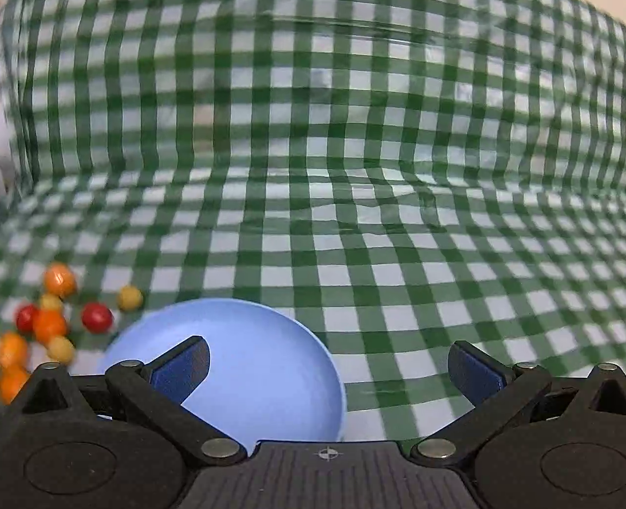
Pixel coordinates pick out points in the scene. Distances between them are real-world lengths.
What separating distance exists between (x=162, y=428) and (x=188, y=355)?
50 mm

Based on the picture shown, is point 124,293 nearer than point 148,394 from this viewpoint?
No

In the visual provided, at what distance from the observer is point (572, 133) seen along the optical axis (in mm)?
569

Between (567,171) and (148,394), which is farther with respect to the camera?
(567,171)

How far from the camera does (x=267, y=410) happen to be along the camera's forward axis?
26.2cm

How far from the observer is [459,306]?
1.205 feet

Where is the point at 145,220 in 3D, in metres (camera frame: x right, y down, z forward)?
(-0.223, -0.045, 0.451)

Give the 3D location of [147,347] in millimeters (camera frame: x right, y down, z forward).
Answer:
(-140, 77, 280)

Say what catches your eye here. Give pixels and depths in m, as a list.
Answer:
- fruits (50, 324): 0.283 m

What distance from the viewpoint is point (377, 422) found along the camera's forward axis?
263mm

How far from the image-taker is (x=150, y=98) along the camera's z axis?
1.676ft

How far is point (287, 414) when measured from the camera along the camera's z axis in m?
0.260

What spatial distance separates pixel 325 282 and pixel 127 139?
417mm

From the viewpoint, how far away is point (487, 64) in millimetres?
522

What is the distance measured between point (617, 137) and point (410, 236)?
0.615 metres

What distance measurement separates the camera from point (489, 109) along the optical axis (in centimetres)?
55.4

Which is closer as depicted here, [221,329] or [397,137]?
[221,329]

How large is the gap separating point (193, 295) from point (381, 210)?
27.5 centimetres
